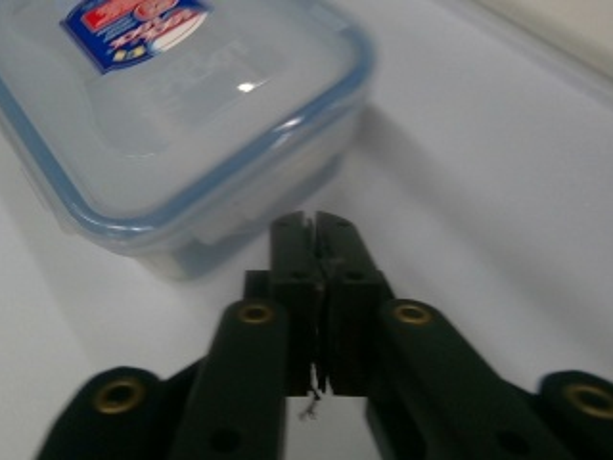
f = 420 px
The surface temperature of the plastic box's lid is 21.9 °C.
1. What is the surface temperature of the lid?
21.9 °C
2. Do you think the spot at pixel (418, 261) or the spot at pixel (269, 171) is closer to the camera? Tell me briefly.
The spot at pixel (269, 171), by the look of it.
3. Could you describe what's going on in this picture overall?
A closed black gripper with brass-coloured ring fittings points into the scene from the bottom edge. Just beyond it, at the upper left, a clear plastic box with a blue rim and a colourful label sits on a smooth white surface. A pale raised edge crosses the upper right corner.
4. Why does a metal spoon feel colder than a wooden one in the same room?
Metal conducts heat away from your hand faster than wood does, so it feels colder even at the same temperature.
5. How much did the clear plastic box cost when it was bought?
The photo doesn't show what it cost, so I can't tell.
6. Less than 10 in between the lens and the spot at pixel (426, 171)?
Yes
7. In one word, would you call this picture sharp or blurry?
Blurry
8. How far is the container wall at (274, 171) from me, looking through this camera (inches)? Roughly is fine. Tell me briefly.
Somewhere near 4 in.
